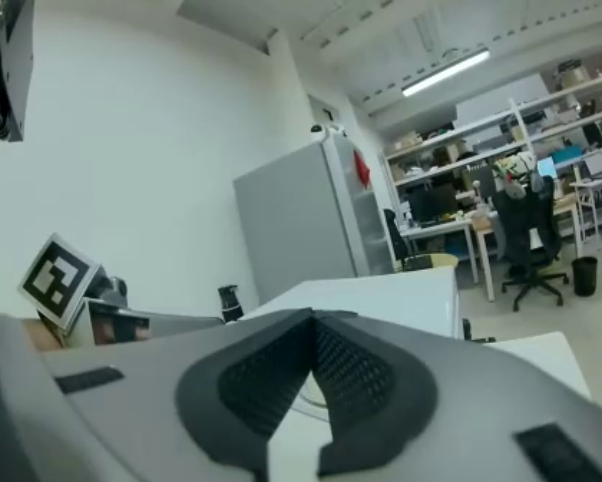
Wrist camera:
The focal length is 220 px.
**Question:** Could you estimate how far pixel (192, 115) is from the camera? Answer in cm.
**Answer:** 100 cm

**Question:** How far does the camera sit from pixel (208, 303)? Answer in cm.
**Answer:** 96 cm

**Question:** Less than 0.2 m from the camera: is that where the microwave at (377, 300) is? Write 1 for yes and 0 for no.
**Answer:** 0

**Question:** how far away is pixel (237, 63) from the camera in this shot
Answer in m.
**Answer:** 1.28 m

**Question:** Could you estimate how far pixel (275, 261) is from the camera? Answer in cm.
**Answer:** 98 cm

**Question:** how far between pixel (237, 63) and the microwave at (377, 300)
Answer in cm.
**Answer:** 178 cm

